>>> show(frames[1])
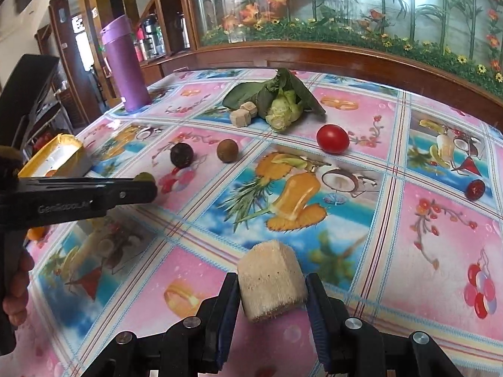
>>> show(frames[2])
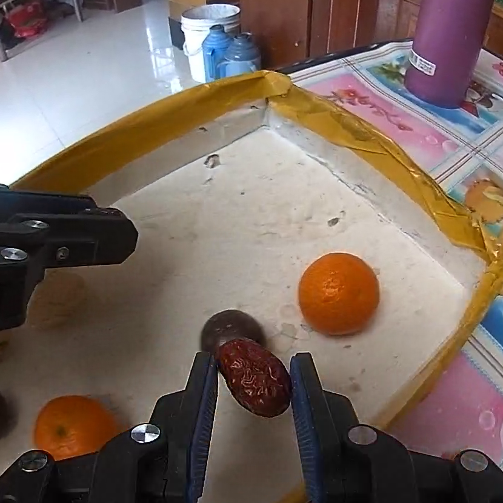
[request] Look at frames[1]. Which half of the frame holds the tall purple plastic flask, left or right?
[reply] left
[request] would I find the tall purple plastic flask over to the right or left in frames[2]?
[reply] right
